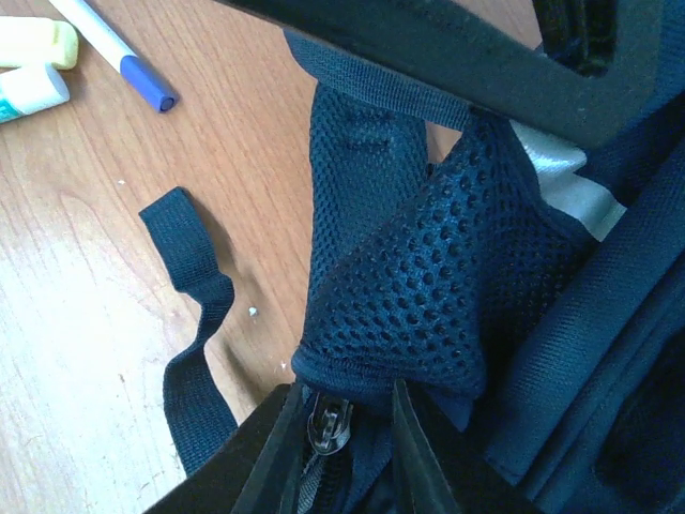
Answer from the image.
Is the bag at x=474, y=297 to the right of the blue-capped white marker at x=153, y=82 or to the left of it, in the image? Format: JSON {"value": "right"}
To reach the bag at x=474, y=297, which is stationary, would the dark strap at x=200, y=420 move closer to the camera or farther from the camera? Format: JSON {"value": "closer"}
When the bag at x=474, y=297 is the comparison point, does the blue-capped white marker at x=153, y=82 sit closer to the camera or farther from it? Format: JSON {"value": "farther"}
